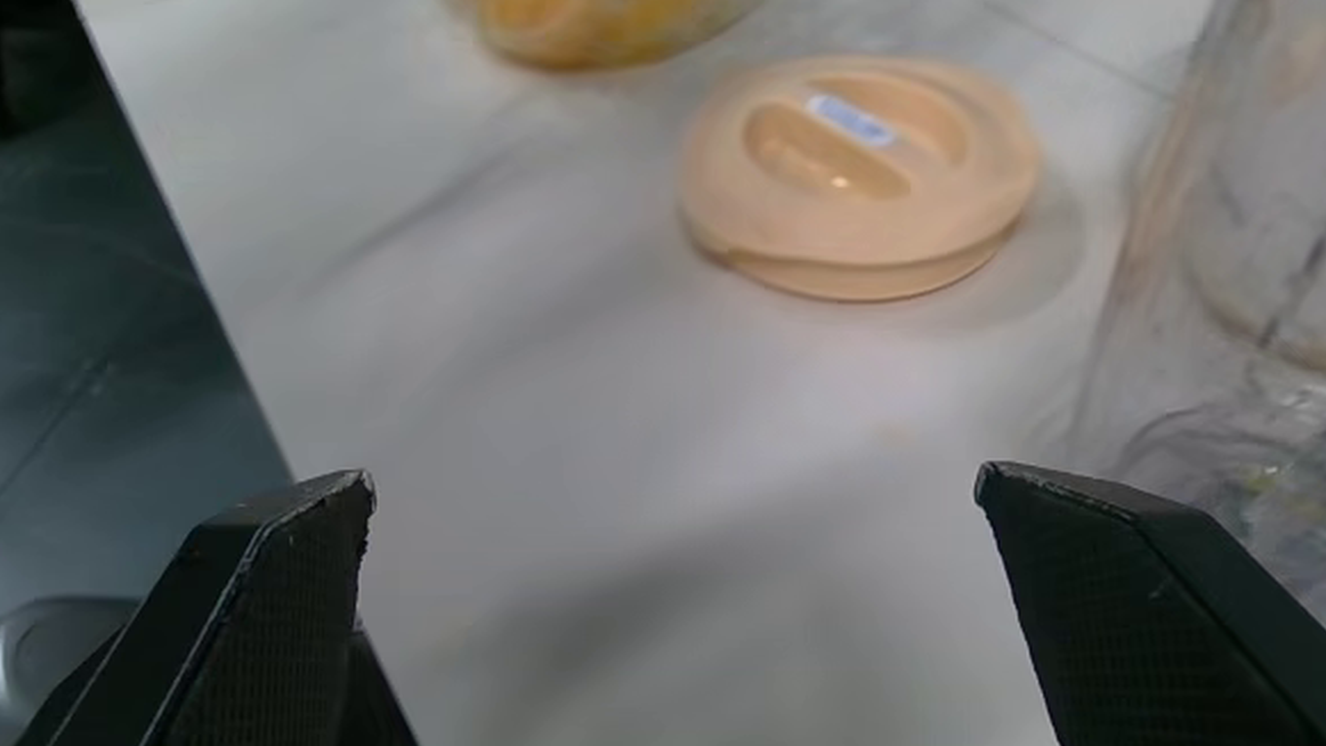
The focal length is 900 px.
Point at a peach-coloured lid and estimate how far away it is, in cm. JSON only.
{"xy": [854, 179], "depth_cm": 33.9}
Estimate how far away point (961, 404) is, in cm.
29.1
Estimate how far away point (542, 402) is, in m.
0.309
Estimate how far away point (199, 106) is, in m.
0.452
